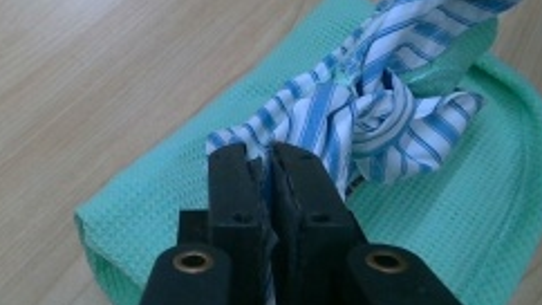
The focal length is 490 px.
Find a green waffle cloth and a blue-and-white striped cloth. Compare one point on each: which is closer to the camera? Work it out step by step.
Green waffle cloth: at (466, 214), depth ≈ 17.8 cm
Blue-and-white striped cloth: at (346, 111), depth ≈ 14.1 cm
Compare the depths: 14.1 < 17.8
Closer: blue-and-white striped cloth
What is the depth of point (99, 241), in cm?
17.4
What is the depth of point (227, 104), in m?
0.20
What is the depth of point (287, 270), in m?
0.08
